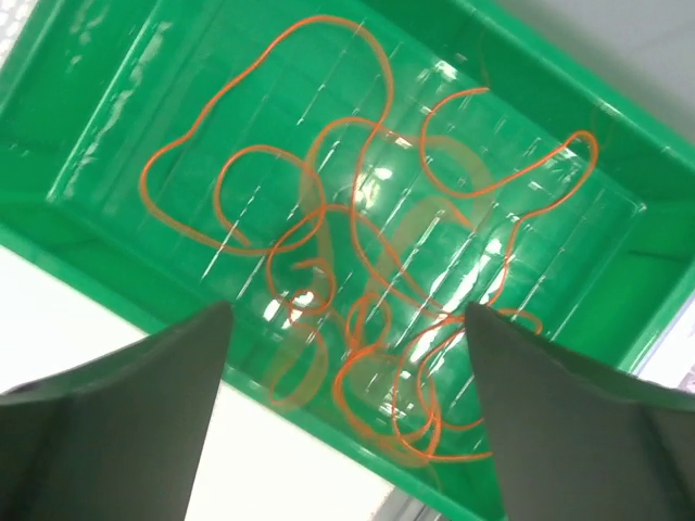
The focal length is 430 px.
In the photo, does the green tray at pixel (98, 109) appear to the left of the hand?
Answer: yes
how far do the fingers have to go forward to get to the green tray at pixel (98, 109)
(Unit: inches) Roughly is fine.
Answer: 7 in
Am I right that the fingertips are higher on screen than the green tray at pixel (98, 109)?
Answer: no
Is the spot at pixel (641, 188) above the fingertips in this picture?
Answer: yes
